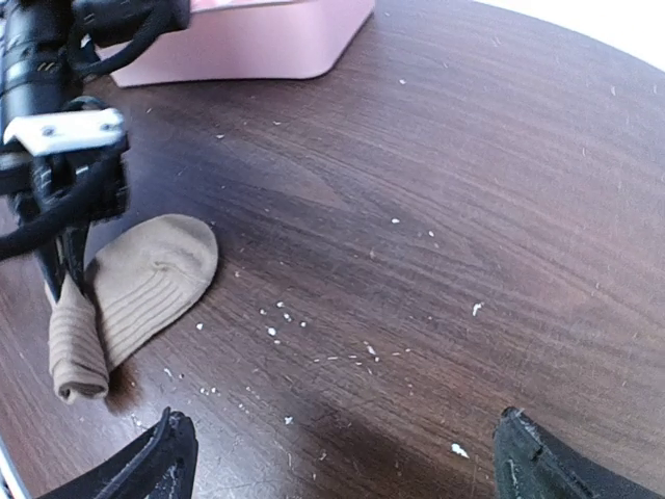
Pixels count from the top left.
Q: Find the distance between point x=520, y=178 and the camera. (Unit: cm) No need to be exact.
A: ~21 cm
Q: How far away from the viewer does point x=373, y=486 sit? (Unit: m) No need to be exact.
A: ~0.12 m
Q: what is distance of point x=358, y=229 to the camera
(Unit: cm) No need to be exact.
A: ~20 cm
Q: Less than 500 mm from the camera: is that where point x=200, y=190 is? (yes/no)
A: Yes
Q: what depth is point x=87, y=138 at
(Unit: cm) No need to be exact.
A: ~10 cm
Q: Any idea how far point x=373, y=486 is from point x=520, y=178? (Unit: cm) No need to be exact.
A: ~20 cm
